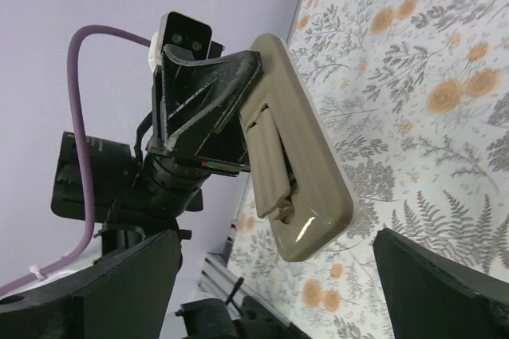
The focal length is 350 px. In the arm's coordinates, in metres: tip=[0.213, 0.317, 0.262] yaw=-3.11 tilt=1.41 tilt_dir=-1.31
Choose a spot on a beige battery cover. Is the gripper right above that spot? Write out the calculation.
Beige battery cover: at (304, 197)
Spot straight below the gripper: (295, 241)
Gap right in the picture ≈ 0.012 m
Gap up in the picture ≈ 0.017 m
Picture right, in the arm's axes = (cos(yaw), sin(yaw)) = (cos(-3.11), sin(-3.11)) = (-1.000, -0.032)
Picture up, in the arm's axes = (-sin(yaw), cos(yaw)) = (0.032, -1.000)
Move = gap right × picture right + gap up × picture up = 0.012 × (-1.000, -0.032) + 0.017 × (0.032, -1.000) = (-0.011, -0.017) m
New position = tip + move = (0.213, 0.317) + (-0.011, -0.017) = (0.202, 0.300) m
Distance to move = √((-0.011)² + (-0.017)²) = 0.02025 m
Lined up (within 0.02 m)? 0.02025 ≥ 0.02, so no
